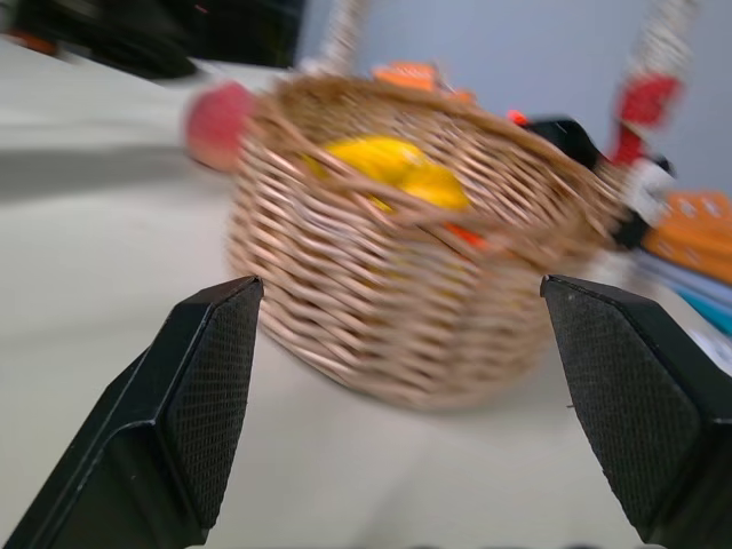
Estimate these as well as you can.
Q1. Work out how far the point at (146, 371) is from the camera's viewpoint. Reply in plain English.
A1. It's 0.06 m away.

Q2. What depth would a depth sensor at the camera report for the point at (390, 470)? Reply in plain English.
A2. Close to 0.18 m.

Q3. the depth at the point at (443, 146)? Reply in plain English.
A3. That's 0.33 m.

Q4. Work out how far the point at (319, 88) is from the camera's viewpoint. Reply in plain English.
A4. 0.28 m or so.

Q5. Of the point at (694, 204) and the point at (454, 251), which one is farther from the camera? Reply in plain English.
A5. The point at (694, 204) is the farther one.

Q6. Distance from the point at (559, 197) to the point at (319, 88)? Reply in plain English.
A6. They're about 0.16 m apart.

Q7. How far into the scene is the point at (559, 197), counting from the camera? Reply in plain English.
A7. 0.27 m, roughly.

